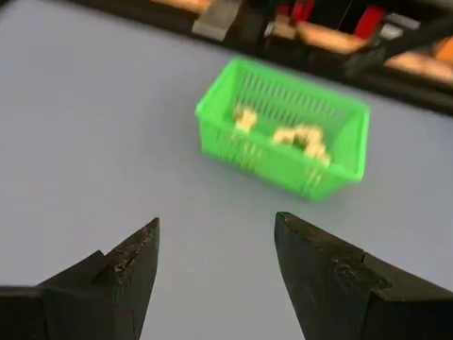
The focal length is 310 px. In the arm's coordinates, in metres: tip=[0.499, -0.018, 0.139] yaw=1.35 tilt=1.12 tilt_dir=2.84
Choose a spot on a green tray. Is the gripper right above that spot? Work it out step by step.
Green tray: pixel (289, 102)
Going straight down, the gripper lands at: (164, 338)
Gap right in the image ~ 0.125 m
Gap up in the image ~ 0.232 m
Image right, in the arm's axes = (cos(yaw), sin(yaw)) = (cos(1.35), sin(1.35)) = (0.219, 0.976)
Image up, in the arm's axes = (-sin(yaw), cos(yaw)) = (-0.976, 0.219)
Move = gap right * image right + gap up * image up = 0.125 * (0.219, 0.976) + 0.232 * (-0.976, 0.219) = (-0.199, 0.173) m
Goal = tip + move = (0.499, -0.018) + (-0.199, 0.173) = (0.300, 0.155) m
Distance to move = sqrt((-0.199)**2 + 0.173**2) = 0.264 m
Lined up (within 0.02 m)? 0.264 >= 0.02, so no
